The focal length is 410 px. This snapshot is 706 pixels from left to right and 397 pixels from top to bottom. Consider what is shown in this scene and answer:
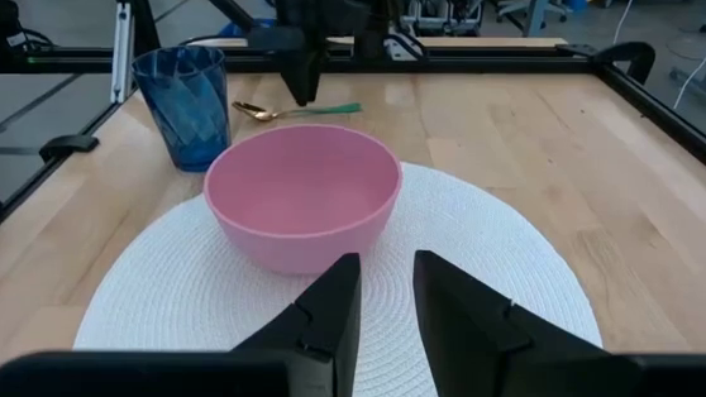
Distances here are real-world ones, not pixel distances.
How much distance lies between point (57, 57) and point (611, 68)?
2.934 ft

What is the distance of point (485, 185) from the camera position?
42.6cm

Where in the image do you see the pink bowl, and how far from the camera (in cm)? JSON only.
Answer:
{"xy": [303, 195], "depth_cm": 38.7}

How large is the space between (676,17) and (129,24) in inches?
188.16

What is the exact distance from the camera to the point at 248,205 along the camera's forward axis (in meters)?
0.364

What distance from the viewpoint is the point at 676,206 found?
0.398 metres

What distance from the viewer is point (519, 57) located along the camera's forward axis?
2.222ft

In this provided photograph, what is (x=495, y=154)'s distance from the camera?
47.3 cm

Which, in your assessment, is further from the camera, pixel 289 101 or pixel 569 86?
pixel 569 86

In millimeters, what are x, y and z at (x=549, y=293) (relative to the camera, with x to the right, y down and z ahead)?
(149, 72, 311)

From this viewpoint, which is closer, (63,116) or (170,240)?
(170,240)

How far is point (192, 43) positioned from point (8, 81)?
2.869 meters

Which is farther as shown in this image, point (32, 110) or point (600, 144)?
point (32, 110)

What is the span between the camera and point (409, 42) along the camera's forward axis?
2.153 feet

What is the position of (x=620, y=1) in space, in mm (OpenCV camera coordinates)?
(2521, -1854, 3868)

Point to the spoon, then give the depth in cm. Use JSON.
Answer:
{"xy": [300, 110], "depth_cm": 55.9}

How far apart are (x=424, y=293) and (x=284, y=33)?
41.4 centimetres

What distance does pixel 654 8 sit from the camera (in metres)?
4.033

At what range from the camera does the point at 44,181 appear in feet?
1.403
